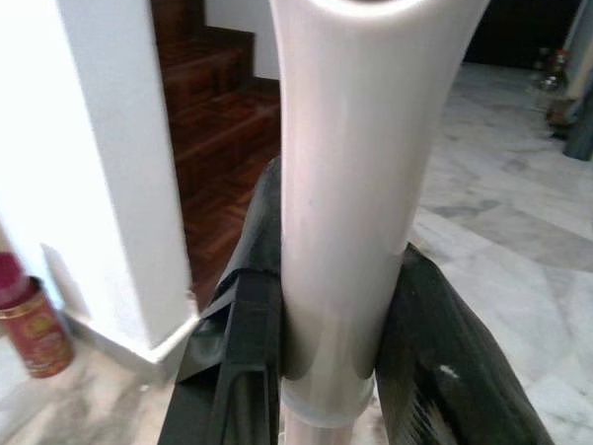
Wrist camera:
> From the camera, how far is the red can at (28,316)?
32.8 in or so.
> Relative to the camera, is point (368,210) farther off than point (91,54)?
No.
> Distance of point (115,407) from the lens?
Close to 34.4 in.
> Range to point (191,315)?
The depth is 37.5 in.
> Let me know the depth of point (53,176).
27.8 in, roughly.
